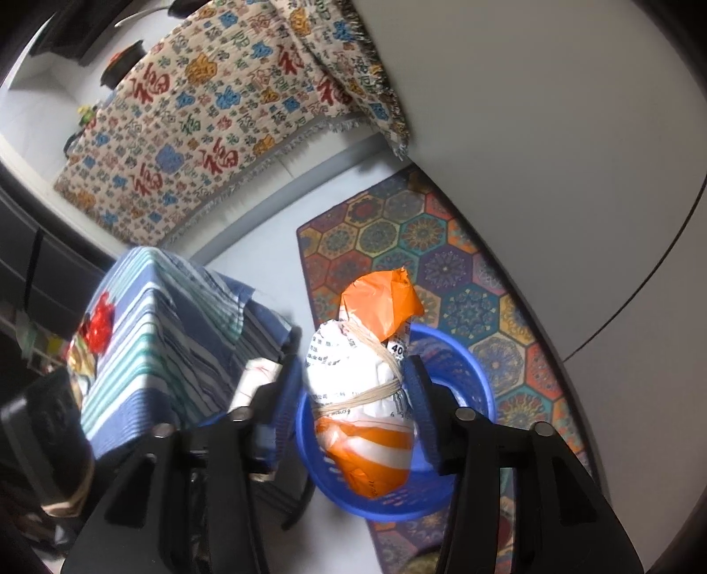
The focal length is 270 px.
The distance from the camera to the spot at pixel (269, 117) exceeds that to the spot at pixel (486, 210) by 26.3 centimeters.
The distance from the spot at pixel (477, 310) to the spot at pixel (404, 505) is 43.3 centimeters.
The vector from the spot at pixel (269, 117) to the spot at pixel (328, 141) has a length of 23.2 centimeters.
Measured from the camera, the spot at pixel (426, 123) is 42.9 centimeters away.
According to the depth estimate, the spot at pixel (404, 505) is 25.1 centimeters from the camera.
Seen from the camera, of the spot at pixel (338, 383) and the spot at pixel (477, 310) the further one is the spot at pixel (477, 310).
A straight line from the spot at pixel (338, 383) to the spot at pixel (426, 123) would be 50.4 centimeters long.
